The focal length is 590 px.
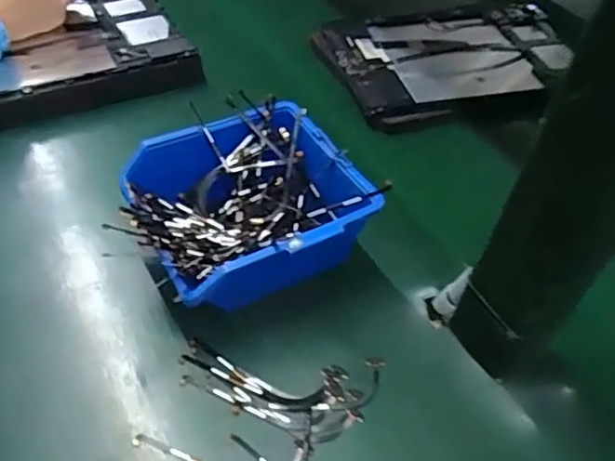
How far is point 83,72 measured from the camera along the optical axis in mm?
462

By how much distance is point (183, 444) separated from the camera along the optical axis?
0.969 feet

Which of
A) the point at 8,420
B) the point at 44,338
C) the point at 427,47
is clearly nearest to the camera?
the point at 8,420

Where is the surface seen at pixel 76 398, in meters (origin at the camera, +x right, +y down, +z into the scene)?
(-0.121, 0.088, 0.309)

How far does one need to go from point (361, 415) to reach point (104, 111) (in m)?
0.318

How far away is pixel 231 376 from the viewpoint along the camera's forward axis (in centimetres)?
32.2

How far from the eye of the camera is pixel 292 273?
339mm

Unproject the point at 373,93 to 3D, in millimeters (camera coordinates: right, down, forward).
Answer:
(56, -116, 501)

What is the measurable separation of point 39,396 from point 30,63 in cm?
27.8

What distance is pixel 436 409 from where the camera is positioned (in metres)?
0.318

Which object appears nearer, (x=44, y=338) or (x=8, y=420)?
(x=8, y=420)

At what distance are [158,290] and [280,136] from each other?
0.129 m

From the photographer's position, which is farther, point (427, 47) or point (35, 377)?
point (427, 47)

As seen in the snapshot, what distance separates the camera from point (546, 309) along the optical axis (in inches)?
11.21

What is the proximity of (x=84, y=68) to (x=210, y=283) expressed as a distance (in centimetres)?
25.8

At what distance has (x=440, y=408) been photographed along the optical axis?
319 millimetres

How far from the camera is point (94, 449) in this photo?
0.957 ft

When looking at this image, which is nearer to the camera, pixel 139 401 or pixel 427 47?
pixel 139 401

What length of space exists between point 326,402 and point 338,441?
2.2cm

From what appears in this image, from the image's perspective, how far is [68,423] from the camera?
301 millimetres

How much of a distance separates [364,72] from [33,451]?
387 mm

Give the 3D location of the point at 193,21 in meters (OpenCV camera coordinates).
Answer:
(-0.145, -0.265, 0.750)

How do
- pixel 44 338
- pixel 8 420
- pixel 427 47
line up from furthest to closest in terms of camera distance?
pixel 427 47
pixel 44 338
pixel 8 420
